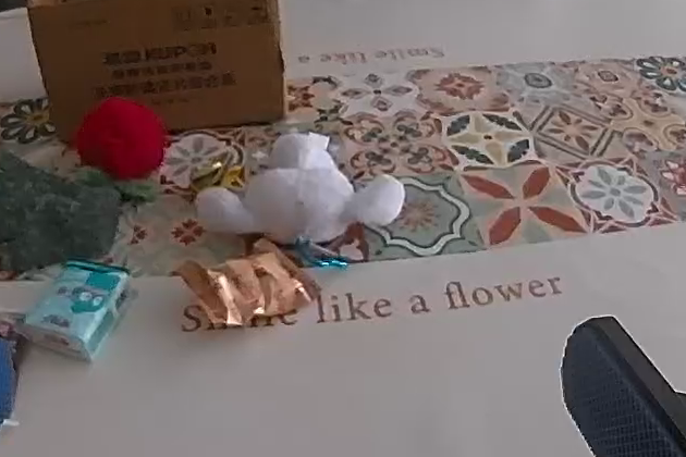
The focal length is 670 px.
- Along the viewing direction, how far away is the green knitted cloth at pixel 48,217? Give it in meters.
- The camera is 0.512 meters from the green knitted cloth at pixel 48,217.
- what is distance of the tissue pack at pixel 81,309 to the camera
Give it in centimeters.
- Approximately 43.0 centimeters.
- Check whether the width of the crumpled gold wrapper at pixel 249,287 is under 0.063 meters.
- yes
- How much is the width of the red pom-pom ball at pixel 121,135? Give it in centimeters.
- Roughly 7.8 centimeters.
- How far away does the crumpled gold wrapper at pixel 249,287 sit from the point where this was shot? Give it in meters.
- Close to 0.444 meters.
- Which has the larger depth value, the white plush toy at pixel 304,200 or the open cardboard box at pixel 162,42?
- The open cardboard box is the farther one.
